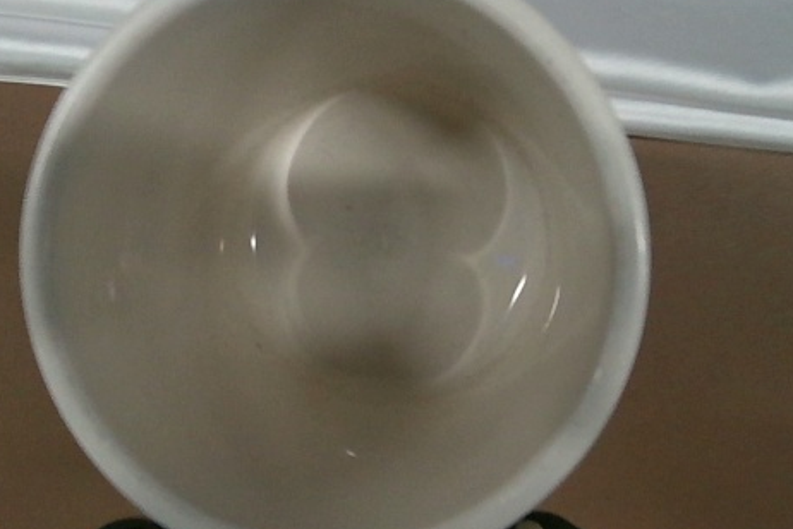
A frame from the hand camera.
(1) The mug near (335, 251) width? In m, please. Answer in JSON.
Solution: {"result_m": 0.096}
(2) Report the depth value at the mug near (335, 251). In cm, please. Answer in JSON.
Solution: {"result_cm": 18.4}
